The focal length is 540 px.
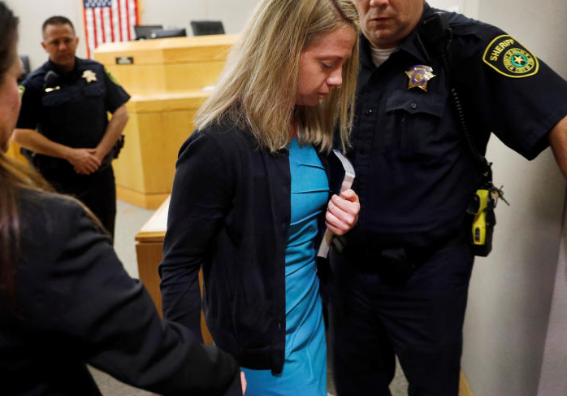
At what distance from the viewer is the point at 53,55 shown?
280 centimetres

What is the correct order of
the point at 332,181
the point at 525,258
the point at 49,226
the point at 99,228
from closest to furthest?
1. the point at 49,226
2. the point at 99,228
3. the point at 332,181
4. the point at 525,258

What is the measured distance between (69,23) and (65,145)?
632 mm

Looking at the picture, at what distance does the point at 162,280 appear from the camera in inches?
44.0

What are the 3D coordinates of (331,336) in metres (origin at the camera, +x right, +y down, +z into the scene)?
(0.16, 0.44, 1.73)

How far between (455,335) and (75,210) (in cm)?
116

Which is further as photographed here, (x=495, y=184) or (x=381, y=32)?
(x=495, y=184)

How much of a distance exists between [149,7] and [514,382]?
27.0 ft

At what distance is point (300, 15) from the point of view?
1.10 m

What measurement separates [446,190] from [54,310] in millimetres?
1046

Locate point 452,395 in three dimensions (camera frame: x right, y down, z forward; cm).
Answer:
(48, 55, 151)

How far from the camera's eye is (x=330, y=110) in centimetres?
130

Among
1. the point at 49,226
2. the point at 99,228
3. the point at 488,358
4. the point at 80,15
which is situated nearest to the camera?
the point at 49,226

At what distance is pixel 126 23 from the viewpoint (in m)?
8.49

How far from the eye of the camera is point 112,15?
847 centimetres

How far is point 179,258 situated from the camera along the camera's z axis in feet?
3.61

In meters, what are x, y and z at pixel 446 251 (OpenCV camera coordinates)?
(0.44, 0.14, 1.45)

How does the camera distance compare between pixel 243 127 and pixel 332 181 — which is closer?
pixel 243 127

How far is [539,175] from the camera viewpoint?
1.46 m

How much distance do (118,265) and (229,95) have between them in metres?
0.54

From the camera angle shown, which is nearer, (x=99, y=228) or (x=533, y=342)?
(x=99, y=228)

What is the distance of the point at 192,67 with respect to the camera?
4943 mm

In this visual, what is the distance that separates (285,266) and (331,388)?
4.51 feet
